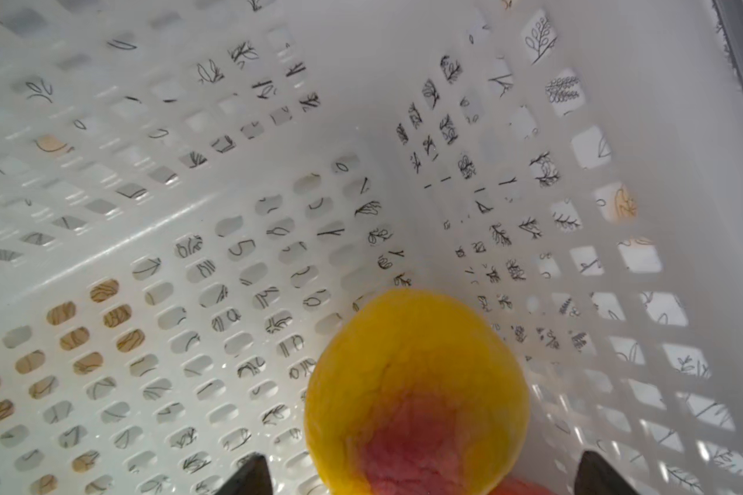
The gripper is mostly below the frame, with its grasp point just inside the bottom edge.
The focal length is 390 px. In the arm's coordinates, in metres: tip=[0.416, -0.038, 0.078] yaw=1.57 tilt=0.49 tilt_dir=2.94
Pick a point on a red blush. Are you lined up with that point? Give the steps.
Red blush: pixel (415, 408)
Where the gripper would land: (421, 474)
Offset right in the image ≈ -0.001 m
Offset up in the image ≈ 0.015 m
Image right, in the arm's axes = (cos(yaw), sin(yaw)) = (cos(1.57), sin(1.57)) = (0.001, 1.000)
Image up, in the arm's axes = (-sin(yaw), cos(yaw)) = (-1.000, 0.001)
Move = offset right · image right + offset up · image up = -0.001 · (0.001, 1.000) + 0.015 · (-1.000, 0.001) = (-0.015, -0.001) m
Target = tip + move = (0.416, -0.038) + (-0.015, -0.001) = (0.401, -0.039) m
Distance to move = √((-0.015)² + (-0.001)²) = 0.015 m
Lined up (within 0.02 m)? 0.015 < 0.02, so yes
